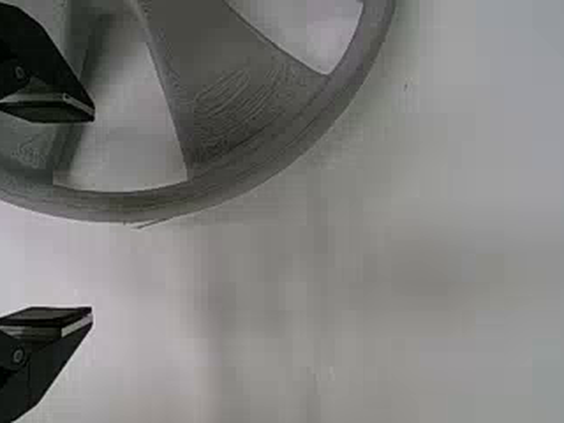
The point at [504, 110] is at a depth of 24.2 cm.
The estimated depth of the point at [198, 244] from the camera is 22.9 cm.
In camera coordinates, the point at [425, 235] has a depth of 24.1 cm.
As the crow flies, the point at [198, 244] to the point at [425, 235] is 14.0 cm.
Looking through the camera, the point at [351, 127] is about 23.5 cm away.
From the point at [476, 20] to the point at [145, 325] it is 27.6 cm.
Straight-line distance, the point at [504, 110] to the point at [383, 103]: 7.6 cm.
